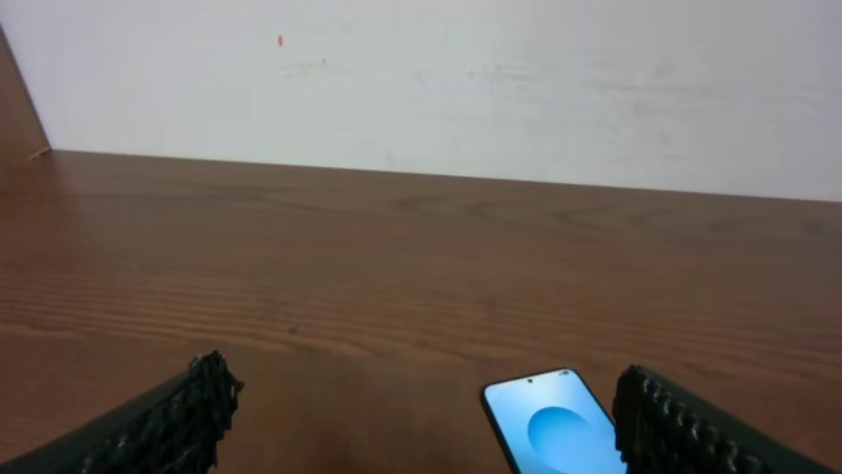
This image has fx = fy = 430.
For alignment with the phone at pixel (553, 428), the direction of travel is right.
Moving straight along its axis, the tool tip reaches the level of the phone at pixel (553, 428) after 117 millimeters.
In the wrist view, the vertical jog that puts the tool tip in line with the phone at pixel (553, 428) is 154 millimeters down.
